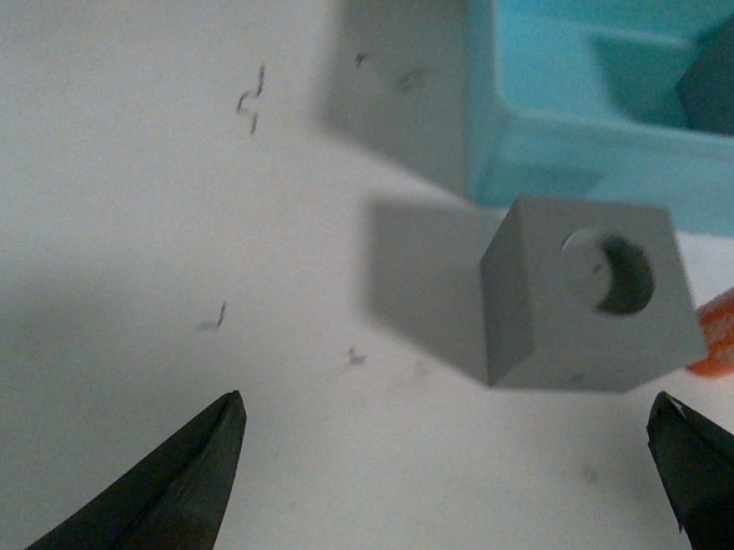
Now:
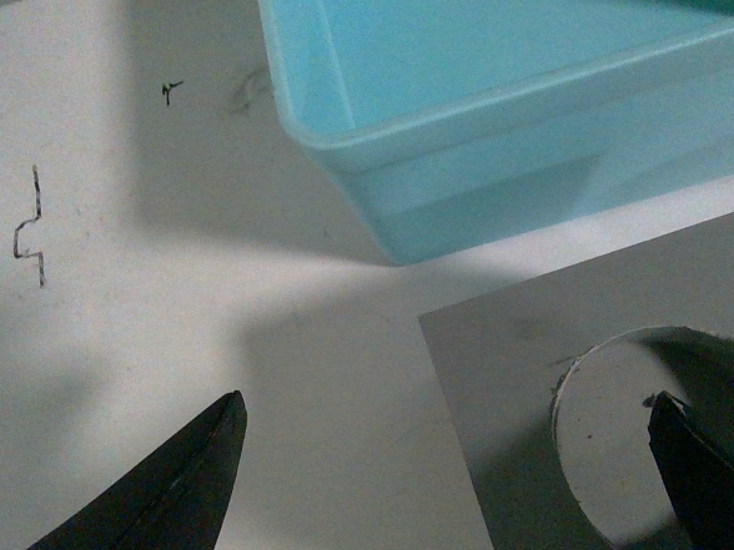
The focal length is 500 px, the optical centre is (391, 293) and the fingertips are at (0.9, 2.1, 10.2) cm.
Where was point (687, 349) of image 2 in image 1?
[617, 253]
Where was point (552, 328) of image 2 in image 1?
[571, 218]
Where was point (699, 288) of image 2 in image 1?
[632, 224]
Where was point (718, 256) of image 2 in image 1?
[643, 217]
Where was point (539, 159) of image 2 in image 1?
[582, 163]
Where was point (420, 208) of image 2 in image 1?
[518, 163]
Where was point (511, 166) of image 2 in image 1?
[571, 161]
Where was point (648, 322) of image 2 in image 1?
[608, 229]
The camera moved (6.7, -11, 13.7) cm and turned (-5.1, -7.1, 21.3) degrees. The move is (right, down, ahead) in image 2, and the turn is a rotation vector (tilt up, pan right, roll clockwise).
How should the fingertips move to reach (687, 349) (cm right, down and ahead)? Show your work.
Same point in image 1: (617, 253)
Lens distortion: small
With the camera's turn undone = (617, 253) rotated by (5.1, 7.1, -21.3) degrees = (658, 106)
Disparity in y = 106 - 349 = -243 px
Pixels from centre = 106 - 293 = -187 px
Depth = (focal length * move down - pixels from centre * move ahead) / disparity = (500 * (-11) - (-187) * 13.7) / (-243) = (-5500 - (-2561.9)) / (-243) = -2938.1 / (-243) = 12.1 cm
Right of the camera = (x - centre x) * depth / focal length = (687 - 391) * 12.1 / 500 = 7.2 cm
Down from the camera = (y - centre y) * depth / focal length = (349 - 293) * 12.1 / 500 = 1.4 cm
From the fingertips = (right, down, depth) - fingertips = (7.2, 1.4, 12.1) - (0.9, 2.1, 10.2) = (6.3, -0.7, 1.9) cm
Would the fingertips close on that exact spot? no
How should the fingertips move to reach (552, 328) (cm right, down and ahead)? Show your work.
Same point in image 1: (571, 218)
Lens distortion: small
With the camera's turn undone = (571, 218) rotated by (5.1, 7.1, -21.3) degrees = (596, 90)
Disparity in y = 90 - 328 = -238 px
Pixels from centre = 90 - 293 = -203 px
Depth = (focal length * move down - pixels from centre * move ahead) / disparity = (500 * (-11) - (-203) * 13.7) / (-238) = (-5500 - (-2781.1)) / (-238) = -2718.9 / (-238) = 11.4 cm
Right of the camera = (x - centre x) * depth / focal length = (552 - 391) * 11.4 / 500 = 3.7 cm
Down from the camera = (y - centre y) * depth / focal length = (328 - 293) * 11.4 / 500 = 0.8 cm
From the fingertips = (right, down, depth) - fingertips = (3.7, 0.8, 11.4) - (0.9, 2.1, 10.2) = (2.8, -1.3, 1.2) cm
Would the fingertips close on that exact spot? no
